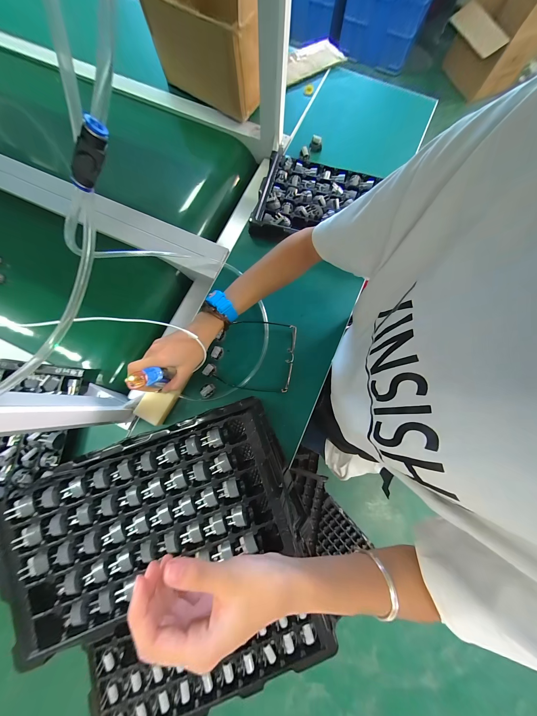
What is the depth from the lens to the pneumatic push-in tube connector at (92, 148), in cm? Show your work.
Edge pixels: (98, 121), (79, 188)
Physical size across the line of sight ~ 5.1 cm
Apparent size = sqrt((98 - 79)**2 + (188 - 121)**2) = 70 px
Focal length ~ 230 px
Depth = focal length * physical size / apparent size = 230 * 5.1 / 70 = 16.8 cm
